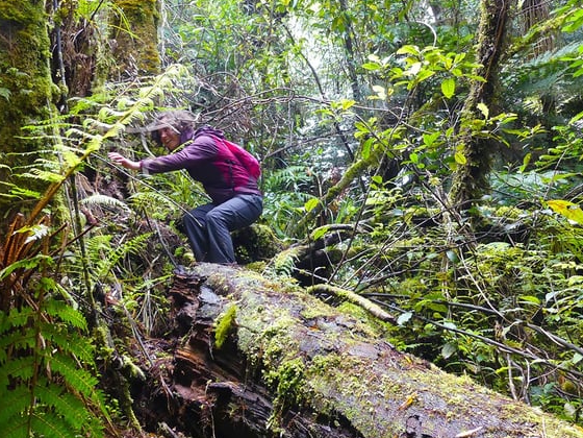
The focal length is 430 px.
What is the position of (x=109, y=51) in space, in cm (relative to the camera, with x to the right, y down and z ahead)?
(-160, -147, 366)

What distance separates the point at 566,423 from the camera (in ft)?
5.66

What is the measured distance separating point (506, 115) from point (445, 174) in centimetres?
156

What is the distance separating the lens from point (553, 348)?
3.18 metres

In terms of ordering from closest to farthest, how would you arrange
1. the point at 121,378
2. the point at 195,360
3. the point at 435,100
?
the point at 121,378, the point at 195,360, the point at 435,100

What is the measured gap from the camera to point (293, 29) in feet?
31.6

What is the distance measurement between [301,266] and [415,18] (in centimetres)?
531

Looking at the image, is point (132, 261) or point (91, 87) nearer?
point (91, 87)

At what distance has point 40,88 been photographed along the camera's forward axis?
6.08 ft

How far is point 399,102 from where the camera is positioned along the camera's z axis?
7.98 meters

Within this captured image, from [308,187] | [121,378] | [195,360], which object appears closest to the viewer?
[121,378]

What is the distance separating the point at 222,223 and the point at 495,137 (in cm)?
266

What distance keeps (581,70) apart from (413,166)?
1672 millimetres

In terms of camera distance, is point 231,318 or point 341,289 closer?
point 231,318

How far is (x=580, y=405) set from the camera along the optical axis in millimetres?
2597

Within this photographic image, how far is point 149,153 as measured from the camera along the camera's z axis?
4.47 m

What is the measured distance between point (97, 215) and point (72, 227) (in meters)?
1.31

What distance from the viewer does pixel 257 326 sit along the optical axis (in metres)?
2.45

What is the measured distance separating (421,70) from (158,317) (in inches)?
106

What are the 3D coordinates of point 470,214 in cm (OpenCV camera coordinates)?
(168, -5, 408)

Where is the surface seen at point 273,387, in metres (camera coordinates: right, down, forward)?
(-0.09, 0.83, 2.16)

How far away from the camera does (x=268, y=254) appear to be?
5.55 metres

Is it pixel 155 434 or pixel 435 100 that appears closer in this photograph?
pixel 155 434
